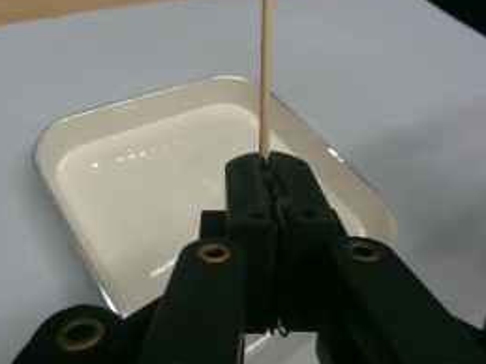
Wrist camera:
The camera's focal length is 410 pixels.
Input: From the viewpoint of this shot, is the spot at <280, 6> under 7 inches away?
Output: No
Input: From the viewpoint of this shot, is the tray @ <81, 134> under 20 inches away?
Output: Yes
Input: From the viewpoint of this shot, is the spot at <346, 318> under 2 inches away?
Output: No
Input: From the viewpoint of this shot, is the spot at <210, 120> under 25 inches away?
Output: Yes
Input: From the viewpoint of this shot, is the spot at <186, 300> under 4 inches away?
Output: Yes
Input: From the viewpoint of this shot, is the spot at <428, 134> under 30 inches away?
Output: Yes
Input: So how far away from us is the spot at <173, 45> in this picture? A rough figure will do. Tell me briefly.
Output: The z-distance from the camera to the spot at <173, 45> is 12 inches.
